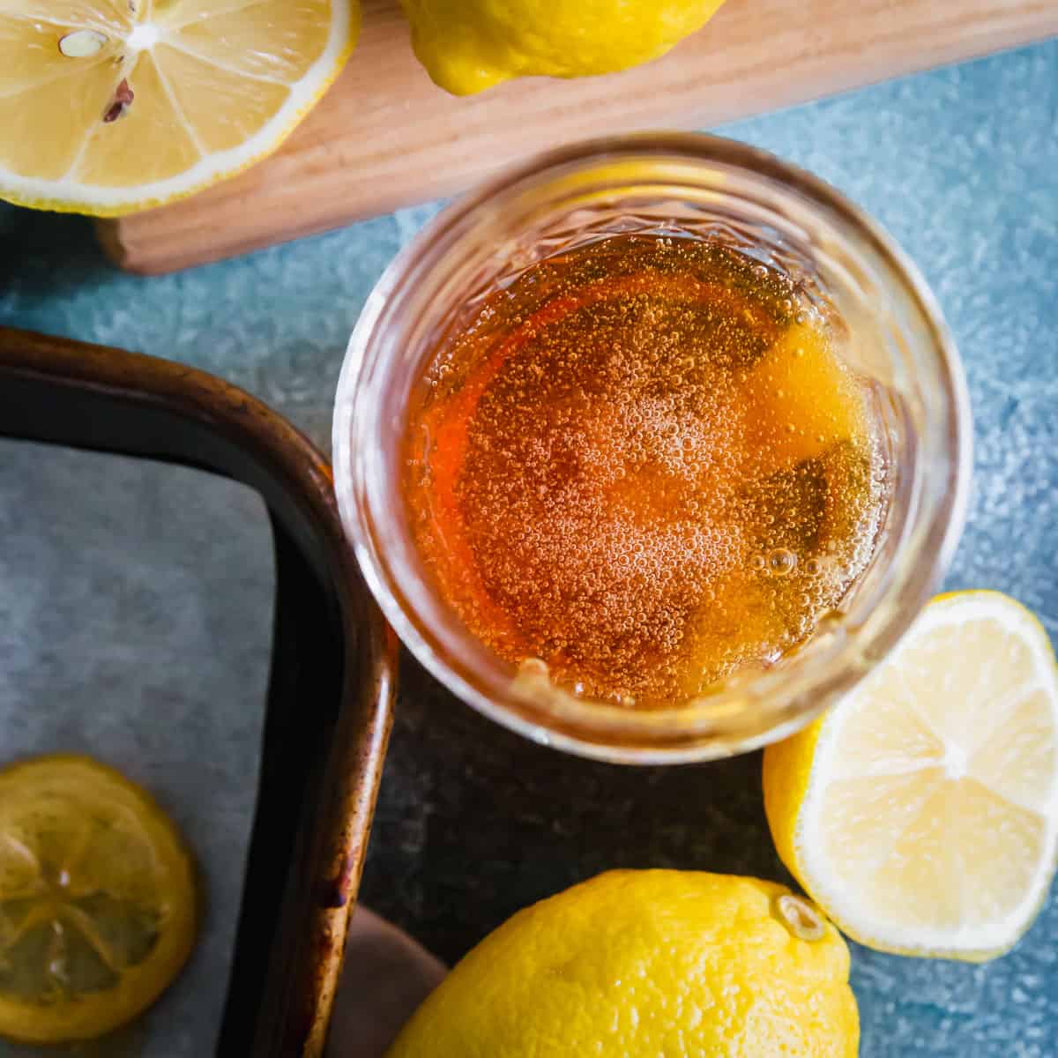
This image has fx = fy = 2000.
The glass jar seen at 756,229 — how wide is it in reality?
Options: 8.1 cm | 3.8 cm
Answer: 8.1 cm
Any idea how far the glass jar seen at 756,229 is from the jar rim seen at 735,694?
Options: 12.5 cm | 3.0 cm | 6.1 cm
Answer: 6.1 cm
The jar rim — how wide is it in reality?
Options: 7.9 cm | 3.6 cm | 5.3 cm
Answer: 7.9 cm
